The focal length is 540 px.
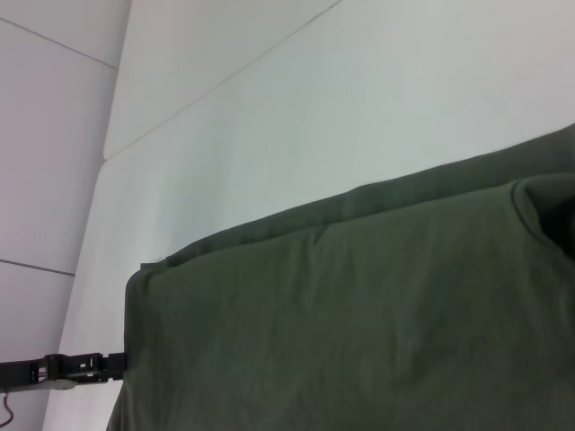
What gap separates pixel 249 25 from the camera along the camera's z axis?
62.5 centimetres

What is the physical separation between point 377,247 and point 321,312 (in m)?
0.069

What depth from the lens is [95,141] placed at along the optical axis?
97.1cm

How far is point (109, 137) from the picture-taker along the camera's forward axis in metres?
0.953

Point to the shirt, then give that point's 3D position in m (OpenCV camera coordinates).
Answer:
(359, 324), at (0.044, 0.071, 0.359)

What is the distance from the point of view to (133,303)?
1.930 feet

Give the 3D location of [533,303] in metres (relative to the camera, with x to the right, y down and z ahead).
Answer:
(0.118, 0.043, 0.270)

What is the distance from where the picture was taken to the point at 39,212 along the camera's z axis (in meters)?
0.900

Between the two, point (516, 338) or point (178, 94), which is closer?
point (516, 338)

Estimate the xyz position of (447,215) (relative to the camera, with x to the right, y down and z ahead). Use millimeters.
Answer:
(91, -1, 321)

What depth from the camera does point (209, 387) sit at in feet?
1.593

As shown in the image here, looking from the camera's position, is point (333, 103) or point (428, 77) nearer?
point (428, 77)

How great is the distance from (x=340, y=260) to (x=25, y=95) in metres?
0.743

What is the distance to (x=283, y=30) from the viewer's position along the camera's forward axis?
559 millimetres

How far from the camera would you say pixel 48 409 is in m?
0.840

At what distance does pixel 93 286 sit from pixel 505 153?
67.6 centimetres

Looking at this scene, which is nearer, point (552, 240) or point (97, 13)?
point (552, 240)

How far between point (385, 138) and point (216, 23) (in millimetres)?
399
